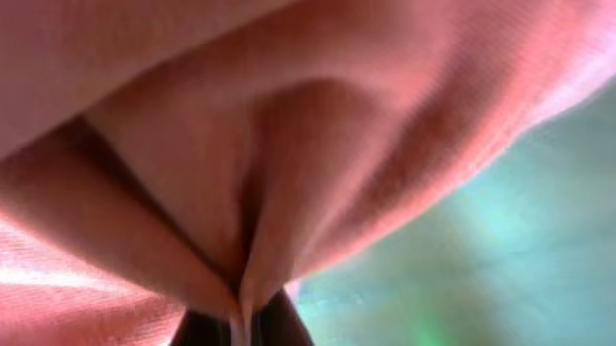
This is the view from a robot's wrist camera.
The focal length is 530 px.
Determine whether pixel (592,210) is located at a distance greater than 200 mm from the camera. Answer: no
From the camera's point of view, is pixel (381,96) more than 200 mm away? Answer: no
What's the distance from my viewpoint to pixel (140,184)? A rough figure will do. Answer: 95 mm
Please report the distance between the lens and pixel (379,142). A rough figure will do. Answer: 99 mm
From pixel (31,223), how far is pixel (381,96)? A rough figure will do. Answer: 69 mm
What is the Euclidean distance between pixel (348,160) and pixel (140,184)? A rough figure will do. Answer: 39 mm
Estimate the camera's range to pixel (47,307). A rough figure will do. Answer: 119 mm
